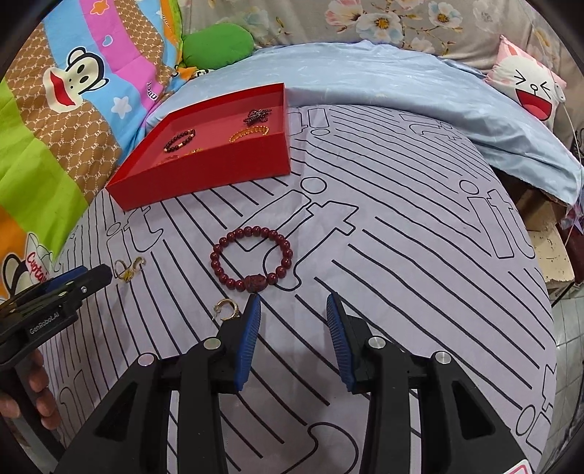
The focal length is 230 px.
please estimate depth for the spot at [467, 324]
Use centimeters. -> Estimated at 11.6 centimetres.
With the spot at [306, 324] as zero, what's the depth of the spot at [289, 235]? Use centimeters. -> Just about 4.4 centimetres.
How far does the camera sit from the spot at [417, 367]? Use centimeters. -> Estimated at 6.7 centimetres.
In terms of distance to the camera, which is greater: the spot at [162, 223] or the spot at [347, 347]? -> It would be the spot at [162, 223].
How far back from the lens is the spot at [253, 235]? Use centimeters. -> 19.0 centimetres from the camera.
